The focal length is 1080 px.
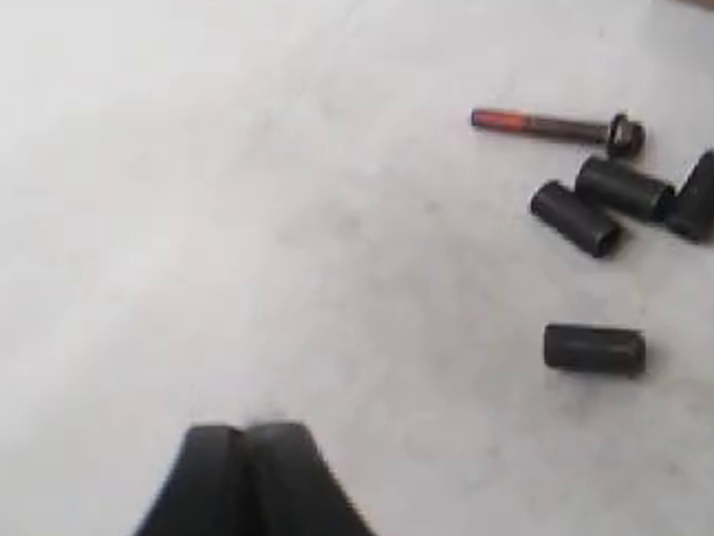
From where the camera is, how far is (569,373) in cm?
43.4

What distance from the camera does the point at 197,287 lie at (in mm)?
517

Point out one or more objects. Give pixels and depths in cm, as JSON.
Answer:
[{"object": "lone sleeve", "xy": [593, 349], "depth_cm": 41.8}]

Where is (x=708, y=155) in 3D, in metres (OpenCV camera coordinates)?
(0.134, -0.044, 0.431)

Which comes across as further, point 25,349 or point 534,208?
point 25,349

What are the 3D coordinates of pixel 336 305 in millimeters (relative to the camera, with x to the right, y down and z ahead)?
(-9, 17, 484)

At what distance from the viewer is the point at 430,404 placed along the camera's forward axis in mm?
450

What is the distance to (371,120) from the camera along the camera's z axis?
51.5 cm

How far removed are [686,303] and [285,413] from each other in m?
0.169

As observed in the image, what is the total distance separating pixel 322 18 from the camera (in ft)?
1.807

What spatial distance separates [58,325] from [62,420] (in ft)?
0.168

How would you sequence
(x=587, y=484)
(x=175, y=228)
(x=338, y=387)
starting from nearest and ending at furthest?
(x=587, y=484) < (x=338, y=387) < (x=175, y=228)

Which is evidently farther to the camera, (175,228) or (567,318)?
(175,228)

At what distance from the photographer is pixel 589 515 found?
16.23 inches

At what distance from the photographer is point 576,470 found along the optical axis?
42.0 cm

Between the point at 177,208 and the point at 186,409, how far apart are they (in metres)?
0.106

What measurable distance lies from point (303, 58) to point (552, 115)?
0.136m

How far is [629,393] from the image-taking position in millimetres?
423
